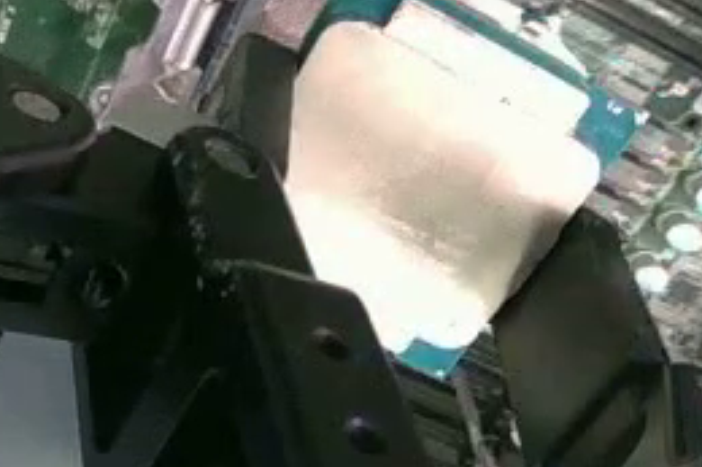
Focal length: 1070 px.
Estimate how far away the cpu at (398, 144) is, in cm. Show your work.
True size ≈ 4.2 cm
Edges: (299, 67), (542, 256)
Apparent size = √((542 − 299)² + (256 − 67)²) = 308 px
Depth = focal length × true size / apparent size = 1070 × 4.2 / 308 = 14.6 cm
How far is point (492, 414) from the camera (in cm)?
29.2
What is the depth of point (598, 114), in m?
0.141
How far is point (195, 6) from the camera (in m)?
0.240
